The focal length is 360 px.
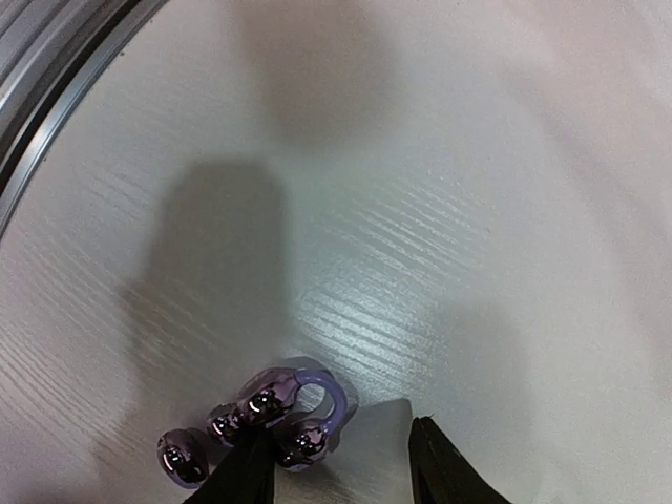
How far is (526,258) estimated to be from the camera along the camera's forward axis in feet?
0.369

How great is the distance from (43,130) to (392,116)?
5.06 inches

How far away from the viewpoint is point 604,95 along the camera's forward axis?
0.427ft

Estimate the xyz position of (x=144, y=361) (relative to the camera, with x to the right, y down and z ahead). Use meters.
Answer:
(-0.058, 0.033, 0.093)

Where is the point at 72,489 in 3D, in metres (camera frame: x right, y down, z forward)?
(-0.094, 0.085, 0.083)

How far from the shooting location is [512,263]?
112mm

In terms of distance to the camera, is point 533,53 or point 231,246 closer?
point 231,246

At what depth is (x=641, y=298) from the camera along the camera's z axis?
119 mm

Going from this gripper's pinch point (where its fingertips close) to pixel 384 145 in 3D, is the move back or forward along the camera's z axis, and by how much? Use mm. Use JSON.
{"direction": "forward", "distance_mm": 17}

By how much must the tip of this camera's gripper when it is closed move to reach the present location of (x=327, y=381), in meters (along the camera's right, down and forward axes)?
(-0.004, -0.016, 0.002)

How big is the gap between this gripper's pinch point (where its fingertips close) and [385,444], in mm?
17

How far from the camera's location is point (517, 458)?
10.4 centimetres

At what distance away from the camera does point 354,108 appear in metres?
0.111

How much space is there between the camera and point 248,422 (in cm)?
8.5

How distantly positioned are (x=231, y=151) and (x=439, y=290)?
7.7 cm

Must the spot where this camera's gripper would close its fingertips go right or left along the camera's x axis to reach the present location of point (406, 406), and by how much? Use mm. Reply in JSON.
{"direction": "right", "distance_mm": 20}

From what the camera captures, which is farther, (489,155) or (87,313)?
(489,155)

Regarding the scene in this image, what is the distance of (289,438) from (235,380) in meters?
0.023

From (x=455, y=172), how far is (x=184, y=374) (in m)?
0.106

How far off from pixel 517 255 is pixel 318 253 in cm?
6.7

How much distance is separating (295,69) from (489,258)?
0.090 m

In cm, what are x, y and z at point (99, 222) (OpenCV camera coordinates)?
(-7.6, -0.9, 9.6)

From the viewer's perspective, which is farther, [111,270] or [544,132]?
[544,132]

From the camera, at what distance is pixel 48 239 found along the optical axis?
3.66 inches

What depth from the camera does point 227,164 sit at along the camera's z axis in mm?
104
